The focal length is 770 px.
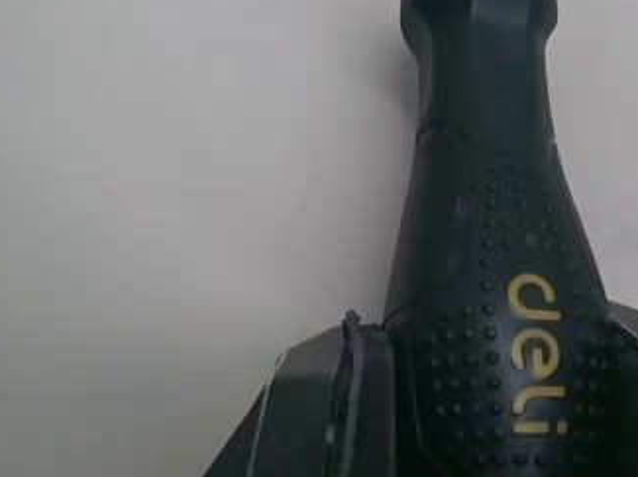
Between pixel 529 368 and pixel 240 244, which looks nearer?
pixel 529 368

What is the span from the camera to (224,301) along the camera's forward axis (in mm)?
105

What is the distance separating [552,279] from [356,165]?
0.126 ft

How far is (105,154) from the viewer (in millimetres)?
115

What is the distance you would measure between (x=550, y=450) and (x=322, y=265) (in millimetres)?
43

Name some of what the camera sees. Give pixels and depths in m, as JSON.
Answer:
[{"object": "screwdriver", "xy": [489, 175], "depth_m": 0.086}]

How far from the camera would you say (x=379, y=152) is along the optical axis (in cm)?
11.0

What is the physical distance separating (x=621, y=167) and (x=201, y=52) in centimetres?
6.5

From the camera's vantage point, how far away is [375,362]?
0.078m

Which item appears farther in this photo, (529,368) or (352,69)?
(352,69)

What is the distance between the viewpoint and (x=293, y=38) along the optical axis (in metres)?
0.118

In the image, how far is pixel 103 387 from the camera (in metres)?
0.103

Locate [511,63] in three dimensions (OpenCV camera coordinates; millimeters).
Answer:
(23, -21, 93)

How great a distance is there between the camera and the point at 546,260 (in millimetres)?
81

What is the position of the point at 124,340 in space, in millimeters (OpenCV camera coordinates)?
(-26, 14, 105)

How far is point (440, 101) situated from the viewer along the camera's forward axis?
9.3 cm
